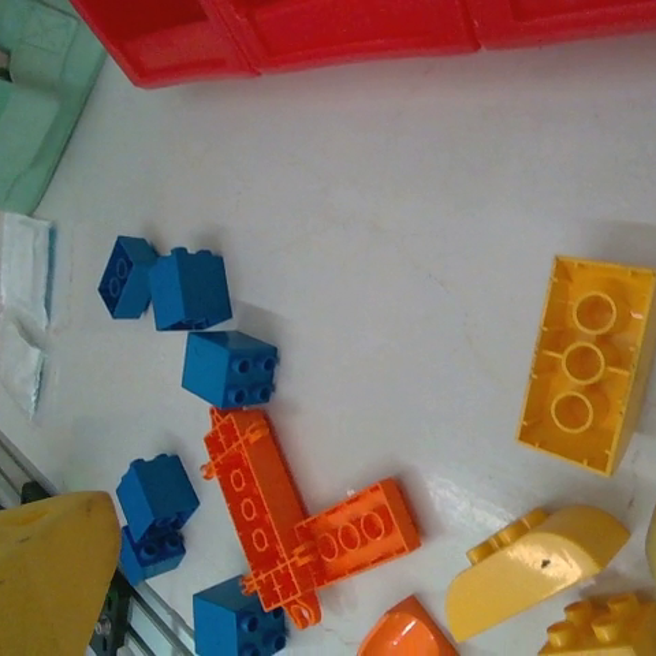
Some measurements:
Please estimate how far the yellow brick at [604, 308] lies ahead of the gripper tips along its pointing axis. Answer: ~8.4 cm
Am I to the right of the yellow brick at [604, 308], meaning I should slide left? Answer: no
